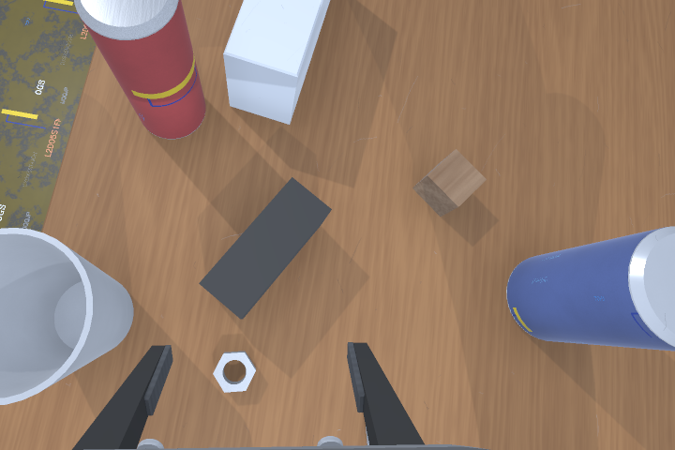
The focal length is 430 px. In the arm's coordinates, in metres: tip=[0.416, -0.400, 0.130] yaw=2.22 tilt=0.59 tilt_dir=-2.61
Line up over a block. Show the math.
Block: pixel (265, 248)
Where the gripper would land: (257, 331)
Error right in the picture ~ 0.006 m
Error up in the picture ~ 0.054 m
Picture right, in the arm's axes = (cos(yaw), sin(yaw)) = (cos(2.22), sin(2.22)) = (-0.605, 0.797)
Picture up, in the arm's axes = (-sin(yaw), cos(yaw)) = (-0.797, -0.605)
Move = error right * picture right + error up * picture up = 0.006 * (-0.605, 0.797) + 0.054 * (-0.797, -0.605) = (-0.047, -0.028) m
Goal = tip + move = (0.416, -0.400) + (-0.047, -0.028) = (0.369, -0.428) m
Length of the move = sqrt((-0.047)**2 + (-0.028)**2) = 0.055 m
Already lined up (within 0.02 m)? 0.055 >= 0.02, so no
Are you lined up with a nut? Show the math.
Nut: pixel (231, 384)
Where the gripper would land: (257, 331)
Error right in the picture ~ -0.018 m
Error up in the picture ~ -0.035 m
Picture right, in the arm's axes = (cos(yaw), sin(yaw)) = (cos(2.22), sin(2.22)) = (-0.605, 0.797)
Picture up, in the arm's axes = (-sin(yaw), cos(yaw)) = (-0.797, -0.605)
Move = error right * picture right + error up * picture up = -0.018 * (-0.605, 0.797) + (-0.035) * (-0.797, -0.605) = (0.039, 0.007) m
Goal = tip + move = (0.416, -0.400) + (0.039, 0.007) = (0.455, -0.393) m
Length of the move = sqrt(0.039**2 + 0.007**2) = 0.040 m
Lined up (within 0.02 m)? 0.040 >= 0.02, so no
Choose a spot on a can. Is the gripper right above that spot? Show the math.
Can: pixel (150, 60)
Where the gripper would land: (257, 331)
Error right in the picture ~ -0.059 m
Error up in the picture ~ 0.150 m
Picture right, in the arm's axes = (cos(yaw), sin(yaw)) = (cos(2.22), sin(2.22)) = (-0.605, 0.797)
Picture up, in the arm's axes = (-sin(yaw), cos(yaw)) = (-0.797, -0.605)
Move = error right * picture right + error up * picture up = -0.059 * (-0.605, 0.797) + 0.150 * (-0.797, -0.605) = (-0.084, -0.138) m
Goal = tip + move = (0.416, -0.400) + (-0.084, -0.138) = (0.332, -0.538) m
Length of the move = sqrt((-0.084)**2 + (-0.138)**2) = 0.162 m
Lined up (within 0.02 m)? 0.162 >= 0.02, so no
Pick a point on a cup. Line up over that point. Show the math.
Cup: pixel (13, 317)
Where the gripper would land: (257, 331)
Error right in the picture ~ -0.149 m
Error up in the picture ~ 0.012 m
Picture right, in the arm's axes = (cos(yaw), sin(yaw)) = (cos(2.22), sin(2.22)) = (-0.605, 0.797)
Picture up, in the arm's axes = (-sin(yaw), cos(yaw)) = (-0.797, -0.605)
Move = error right * picture right + error up * picture up = -0.149 * (-0.605, 0.797) + 0.012 * (-0.797, -0.605) = (0.081, -0.126) m
Goal = tip + move = (0.416, -0.400) + (0.081, -0.126) = (0.497, -0.526) m
Length of the move = sqrt(0.081**2 + (-0.126)**2) = 0.150 m
Already lined up (within 0.02 m)? 0.150 >= 0.02, so no
